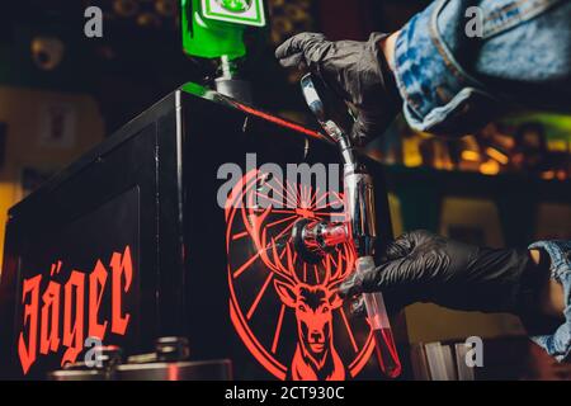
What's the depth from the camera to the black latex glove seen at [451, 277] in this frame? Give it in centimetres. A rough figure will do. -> roughly 84cm
